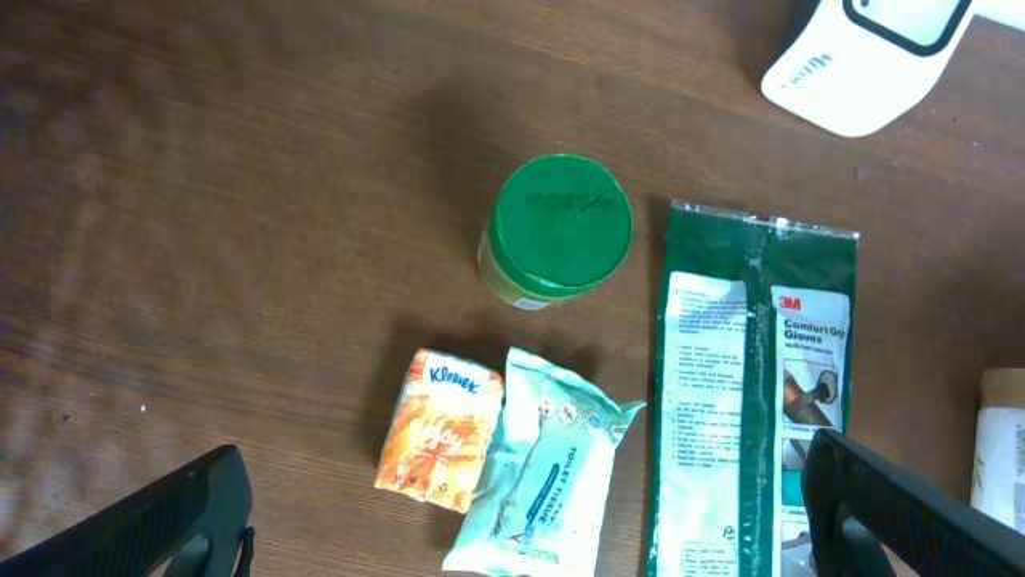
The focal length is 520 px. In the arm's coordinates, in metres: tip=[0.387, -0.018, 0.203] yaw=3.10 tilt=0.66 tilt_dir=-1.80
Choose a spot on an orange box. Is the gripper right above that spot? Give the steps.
Orange box: at (450, 401)
Spot straight below the gripper: (457, 419)
Offset right in the picture ~ -0.004 m
Offset up in the picture ~ 0.010 m
Picture right, in the arm's axes = (cos(yaw), sin(yaw)) = (cos(3.10), sin(3.10)) = (-0.999, 0.042)
Picture up, in the arm's axes = (-sin(yaw), cos(yaw)) = (-0.042, -0.999)
Move = offset right * picture right + offset up * picture up = -0.004 * (-0.999, 0.042) + 0.010 * (-0.042, -0.999) = (0.004, -0.010) m
Goal = tip + move = (0.387, -0.018) + (0.004, -0.010) = (0.391, -0.028) m
Distance to move = sqrt(0.004**2 + (-0.010)**2) = 0.011 m
Lined up (within 0.02 m)? 0.011 < 0.02, so yes
